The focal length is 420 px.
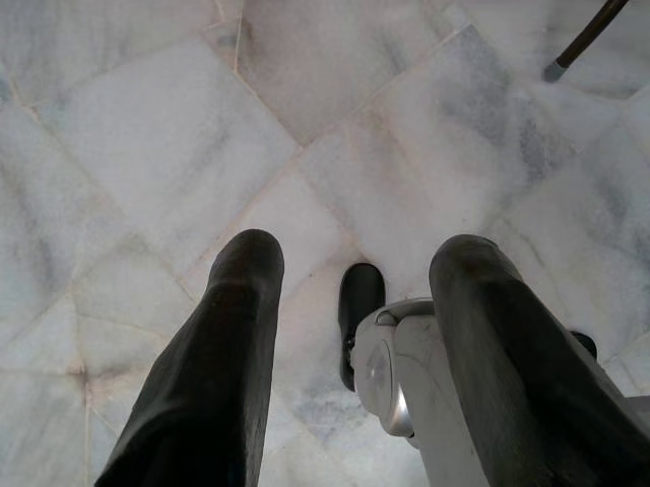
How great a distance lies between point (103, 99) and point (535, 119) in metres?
0.704

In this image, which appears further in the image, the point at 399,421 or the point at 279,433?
the point at 279,433

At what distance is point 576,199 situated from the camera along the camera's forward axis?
0.651 m

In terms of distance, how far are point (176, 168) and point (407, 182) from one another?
374 millimetres

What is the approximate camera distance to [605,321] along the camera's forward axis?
2.124 feet

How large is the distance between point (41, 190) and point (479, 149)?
0.719 metres

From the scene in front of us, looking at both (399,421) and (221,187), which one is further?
(221,187)

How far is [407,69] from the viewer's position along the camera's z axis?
2.174 ft

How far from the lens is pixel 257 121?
66.7 centimetres

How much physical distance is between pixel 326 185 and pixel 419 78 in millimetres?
228

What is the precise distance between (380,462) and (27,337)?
0.606m

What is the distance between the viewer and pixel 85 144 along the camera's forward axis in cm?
68.3

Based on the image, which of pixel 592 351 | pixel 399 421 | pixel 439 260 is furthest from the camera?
pixel 592 351

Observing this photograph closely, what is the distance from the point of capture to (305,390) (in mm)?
654

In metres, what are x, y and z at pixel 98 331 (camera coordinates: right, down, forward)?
(-0.373, 0.141, 0.675)

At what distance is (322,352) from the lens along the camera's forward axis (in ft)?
2.141

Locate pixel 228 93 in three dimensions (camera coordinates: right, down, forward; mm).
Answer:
(-160, -245, 671)

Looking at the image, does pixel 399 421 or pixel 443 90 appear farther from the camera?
pixel 443 90

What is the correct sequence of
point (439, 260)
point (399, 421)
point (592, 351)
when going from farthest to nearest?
point (592, 351) → point (399, 421) → point (439, 260)

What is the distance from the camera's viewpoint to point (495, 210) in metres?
0.653

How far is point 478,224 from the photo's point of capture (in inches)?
25.70

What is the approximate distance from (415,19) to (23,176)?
69.3 centimetres

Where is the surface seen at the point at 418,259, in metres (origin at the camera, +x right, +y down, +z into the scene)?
(0.145, 0.023, 0.652)
